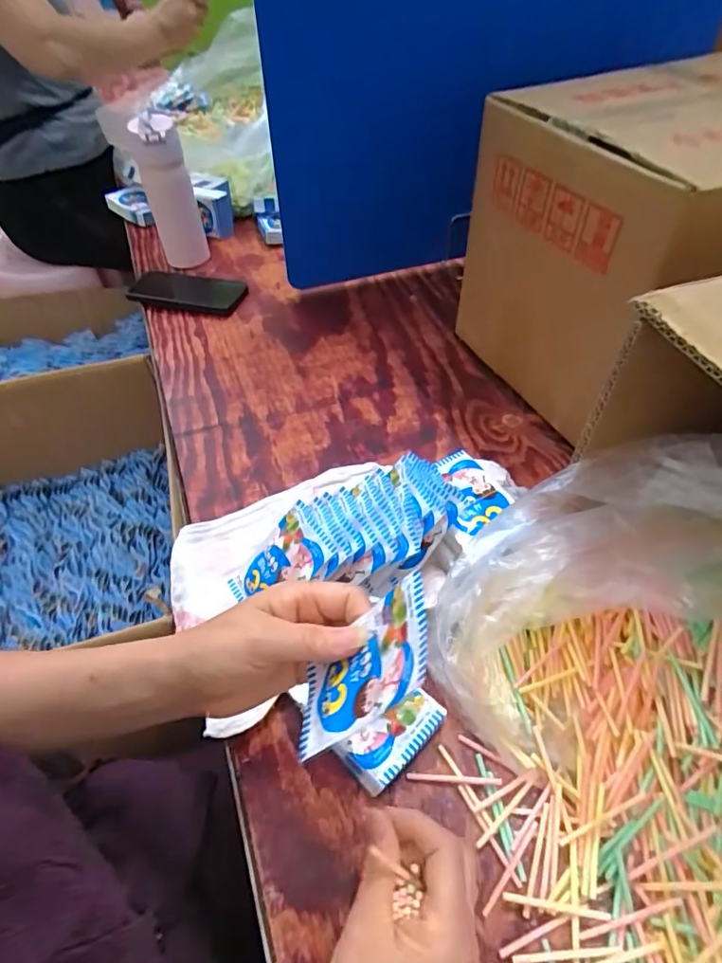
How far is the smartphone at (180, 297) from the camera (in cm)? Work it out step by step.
Edges: (131, 285), (242, 301)
Real size across the view: about 16.5 cm
Size in pixels = sqrt((242 - 131)^2 + (301 - 285)^2) = 112 px
Focal length: about 530 px
Depth = focal length * real size / size in pixels = 530 * 16.5 / 112 = 78.1 cm
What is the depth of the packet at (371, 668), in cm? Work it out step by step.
Edges: (426, 612), (299, 749)
Real size across the view: about 9.9 cm
Size in pixels = sqrt((426 - 299)^2 + (749 - 612)^2) = 187 px
Depth = focal length * real size / size in pixels = 530 * 9.9 / 187 = 28.1 cm
